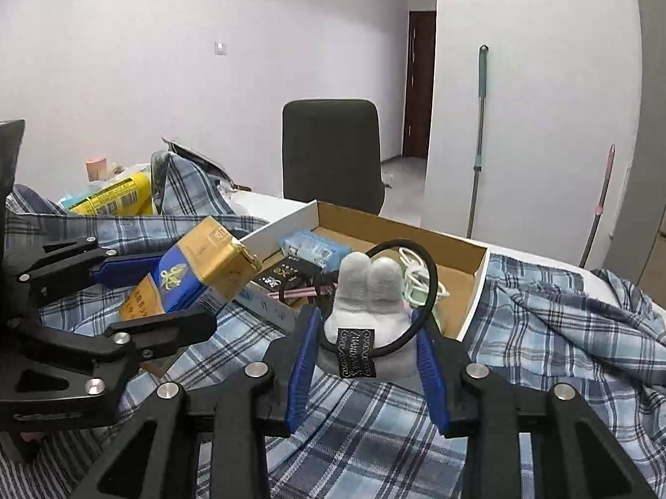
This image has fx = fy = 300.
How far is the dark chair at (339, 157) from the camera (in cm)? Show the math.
True size ≈ 38.7 cm
Edge pixels: (282, 157), (380, 157)
Size in pixels = 380 - 282 = 98 px
Distance from the camera = focal length · true size / size in pixels = 300 · 38.7 / 98 = 118.5 cm
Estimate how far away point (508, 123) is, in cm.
113.0
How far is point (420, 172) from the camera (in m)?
3.642
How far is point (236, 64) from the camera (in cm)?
162.4
